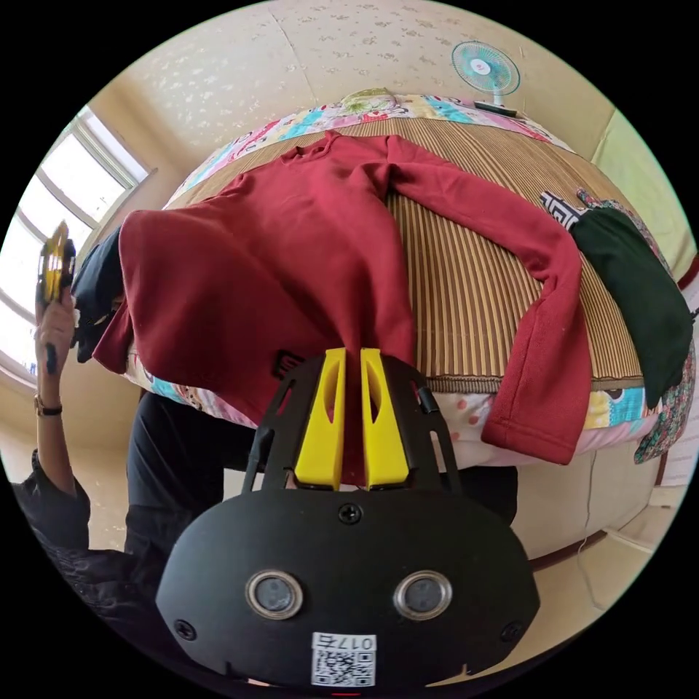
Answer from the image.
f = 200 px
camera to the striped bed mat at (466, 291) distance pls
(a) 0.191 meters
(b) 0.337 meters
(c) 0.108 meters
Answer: (a)
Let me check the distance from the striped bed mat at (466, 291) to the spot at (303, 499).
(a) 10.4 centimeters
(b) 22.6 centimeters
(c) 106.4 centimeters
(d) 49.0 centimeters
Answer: (b)
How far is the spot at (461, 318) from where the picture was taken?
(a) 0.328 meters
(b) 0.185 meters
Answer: (b)
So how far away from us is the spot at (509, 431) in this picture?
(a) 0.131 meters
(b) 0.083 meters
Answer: (a)
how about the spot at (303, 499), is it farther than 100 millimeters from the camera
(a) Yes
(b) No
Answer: (b)
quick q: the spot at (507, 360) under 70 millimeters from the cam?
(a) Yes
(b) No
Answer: (b)
